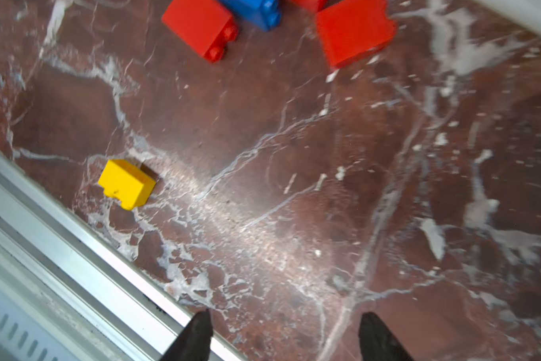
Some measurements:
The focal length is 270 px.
> Which edge of the photo, right or left, is the small red studded plastic brick seen at (356, 27) nearer to?
A: left
B: right
B
> If pixel rows were numbered from the bottom of the photo upward, which of the yellow brick seen at (126, 184) or the small red studded plastic brick seen at (356, 27) would sit on a lower-numbered row?
A: the yellow brick
B: the small red studded plastic brick
A
> Would the horizontal pixel coordinate of the centre be larger than that of the yellow brick seen at (126, 184)?
A: yes
B: no
A
> With left and right reversed by mistake, which of the small red studded plastic brick seen at (356, 27) or the red lego seen at (198, 18) would be picked as 'the one on the left'?
A: the small red studded plastic brick
B: the red lego
A
> Ranking the objects by how close they appear to the image's bottom edge, closest first, does the yellow brick seen at (126, 184) rank above the red lego seen at (198, 18)?
A: no
B: yes
B
> Cutting the print down the middle and keeping only the right piece, would you still have most of the yellow brick seen at (126, 184)?
A: yes
B: no
B
